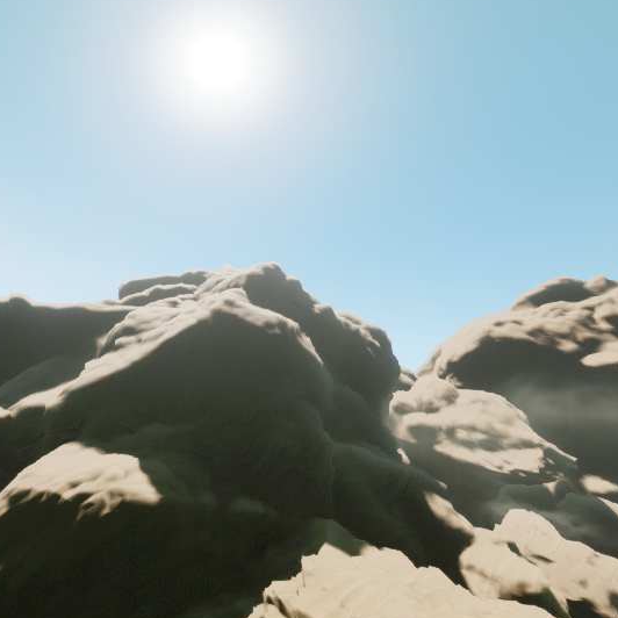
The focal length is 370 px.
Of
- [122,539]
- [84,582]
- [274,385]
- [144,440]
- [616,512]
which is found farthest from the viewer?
[616,512]

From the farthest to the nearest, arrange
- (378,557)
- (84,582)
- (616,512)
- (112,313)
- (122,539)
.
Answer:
1. (616,512)
2. (112,313)
3. (378,557)
4. (122,539)
5. (84,582)

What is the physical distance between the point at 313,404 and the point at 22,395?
27069 mm

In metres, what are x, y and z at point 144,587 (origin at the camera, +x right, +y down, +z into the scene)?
(-8.69, 14.73, 19.93)

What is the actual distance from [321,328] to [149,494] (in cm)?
3650

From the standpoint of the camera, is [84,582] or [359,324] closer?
[84,582]

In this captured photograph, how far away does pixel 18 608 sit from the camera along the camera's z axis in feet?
55.8

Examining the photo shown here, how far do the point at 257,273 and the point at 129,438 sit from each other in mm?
27832

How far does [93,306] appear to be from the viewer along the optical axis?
43.9 metres

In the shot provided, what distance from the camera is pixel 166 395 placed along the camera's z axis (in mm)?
33181

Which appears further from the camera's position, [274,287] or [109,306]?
[274,287]

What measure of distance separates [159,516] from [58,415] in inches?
507

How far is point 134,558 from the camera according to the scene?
20452 millimetres

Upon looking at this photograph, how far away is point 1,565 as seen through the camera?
1756 centimetres

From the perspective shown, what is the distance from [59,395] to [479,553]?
3742 cm

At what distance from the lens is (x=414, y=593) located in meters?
20.4

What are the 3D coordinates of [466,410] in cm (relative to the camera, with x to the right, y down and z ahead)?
(3334, 2173, 7981)

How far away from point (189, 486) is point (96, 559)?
284 inches

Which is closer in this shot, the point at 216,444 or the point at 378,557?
the point at 378,557

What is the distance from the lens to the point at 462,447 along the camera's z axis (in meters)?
72.6

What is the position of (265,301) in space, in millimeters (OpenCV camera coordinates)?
(-5680, -873, 48126)

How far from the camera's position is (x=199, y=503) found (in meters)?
24.5

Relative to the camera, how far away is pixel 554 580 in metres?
43.1
